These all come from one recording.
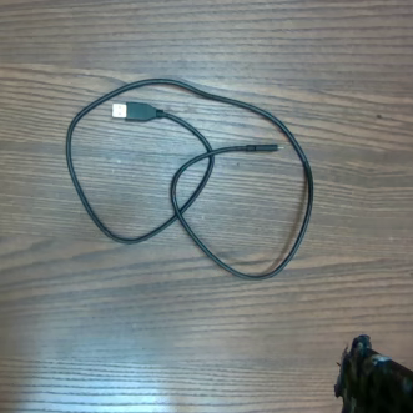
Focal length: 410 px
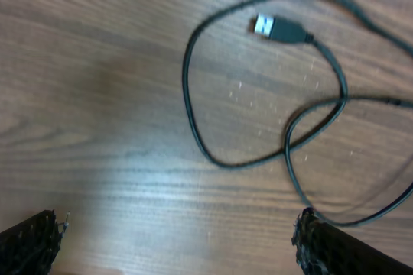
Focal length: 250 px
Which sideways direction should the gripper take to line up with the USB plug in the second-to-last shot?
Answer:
left
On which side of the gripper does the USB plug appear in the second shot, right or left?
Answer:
right
